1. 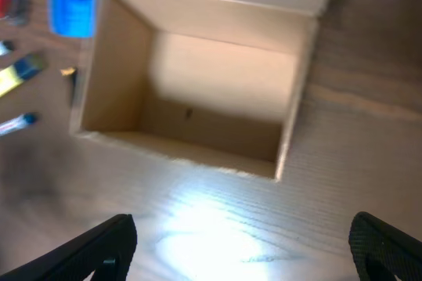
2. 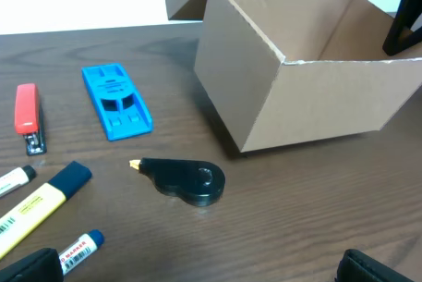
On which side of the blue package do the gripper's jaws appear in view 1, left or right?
Right
